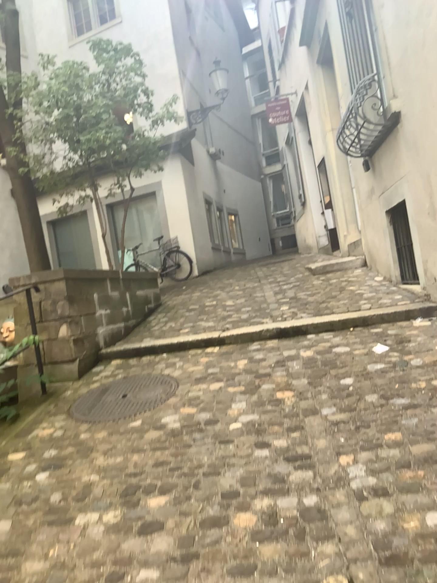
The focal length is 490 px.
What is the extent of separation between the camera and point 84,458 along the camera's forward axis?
2463 millimetres

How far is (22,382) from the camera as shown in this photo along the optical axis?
3479mm

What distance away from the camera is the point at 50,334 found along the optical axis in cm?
383

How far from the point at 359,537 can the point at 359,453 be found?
50cm

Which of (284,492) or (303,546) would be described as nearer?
(303,546)

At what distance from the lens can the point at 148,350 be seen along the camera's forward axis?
409 cm

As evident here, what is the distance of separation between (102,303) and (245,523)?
2.90 m

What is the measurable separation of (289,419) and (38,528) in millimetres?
1262

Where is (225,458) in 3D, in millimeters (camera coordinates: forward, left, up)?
(2268, -37, -805)

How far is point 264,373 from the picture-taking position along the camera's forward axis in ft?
10.4

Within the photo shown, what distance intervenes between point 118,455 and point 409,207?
9.67 feet

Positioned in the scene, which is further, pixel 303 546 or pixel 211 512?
pixel 211 512

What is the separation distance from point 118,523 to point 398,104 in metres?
3.57

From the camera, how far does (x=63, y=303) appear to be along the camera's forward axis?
392 cm

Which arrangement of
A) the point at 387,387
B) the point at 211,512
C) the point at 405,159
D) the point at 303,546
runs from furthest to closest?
the point at 405,159 → the point at 387,387 → the point at 211,512 → the point at 303,546

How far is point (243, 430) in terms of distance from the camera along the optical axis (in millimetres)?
2486

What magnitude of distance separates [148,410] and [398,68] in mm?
3048

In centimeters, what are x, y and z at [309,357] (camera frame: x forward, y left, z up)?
(331, -63, -49)

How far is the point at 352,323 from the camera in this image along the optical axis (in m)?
3.81

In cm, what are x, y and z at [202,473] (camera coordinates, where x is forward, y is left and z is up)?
(217, 7, -84)

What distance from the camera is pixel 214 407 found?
2.79 m

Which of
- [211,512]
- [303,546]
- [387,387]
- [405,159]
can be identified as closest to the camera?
[303,546]
